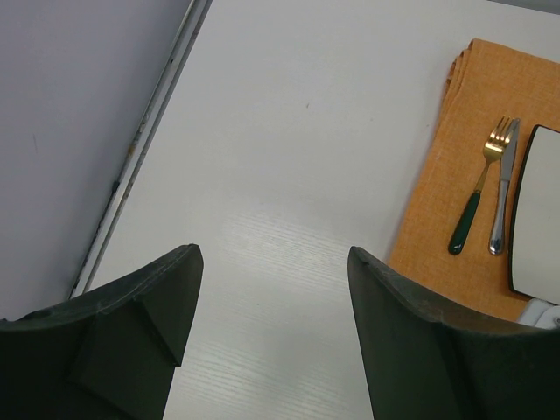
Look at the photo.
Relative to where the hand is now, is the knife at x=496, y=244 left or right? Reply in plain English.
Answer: Right!
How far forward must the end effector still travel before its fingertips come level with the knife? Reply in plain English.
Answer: Something like 14.9cm.
